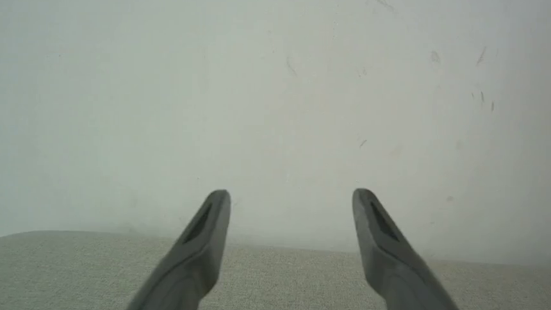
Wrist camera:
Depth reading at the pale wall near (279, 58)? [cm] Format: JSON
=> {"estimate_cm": 46.0}
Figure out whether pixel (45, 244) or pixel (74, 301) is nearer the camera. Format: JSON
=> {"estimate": "pixel (74, 301)"}
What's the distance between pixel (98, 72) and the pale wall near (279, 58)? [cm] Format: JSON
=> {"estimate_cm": 28.0}
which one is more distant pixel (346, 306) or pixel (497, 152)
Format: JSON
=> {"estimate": "pixel (497, 152)"}
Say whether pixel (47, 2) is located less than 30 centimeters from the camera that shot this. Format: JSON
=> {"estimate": false}
